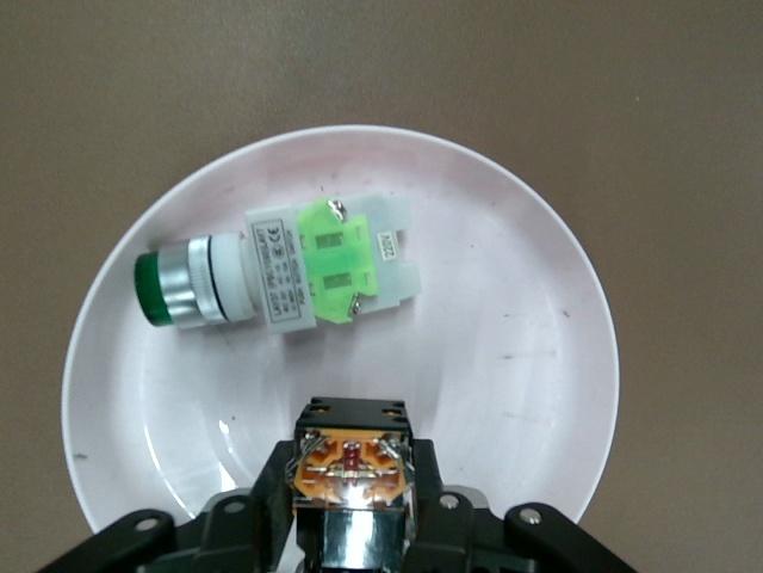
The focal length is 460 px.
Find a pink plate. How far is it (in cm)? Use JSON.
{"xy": [523, 358], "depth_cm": 17.8}
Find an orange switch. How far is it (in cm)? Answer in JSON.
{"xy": [353, 467], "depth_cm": 13.0}
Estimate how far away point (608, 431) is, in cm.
17.0
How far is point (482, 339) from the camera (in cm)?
17.4
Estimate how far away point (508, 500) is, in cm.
18.3
